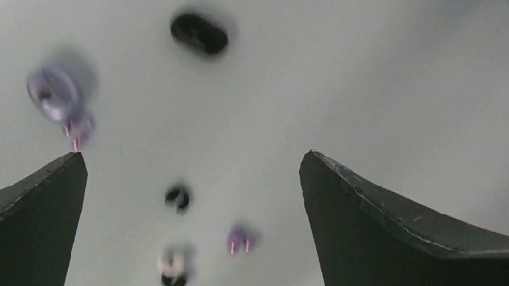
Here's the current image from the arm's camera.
If an object at the centre and the lavender case near (54,84) were listed from left to right, would the lavender case near (54,84) be listed before or after the centre object?
Answer:
Before
Which way should I slide the crop box to centre the lavender case near (54,84), left or right?
Answer:
Left
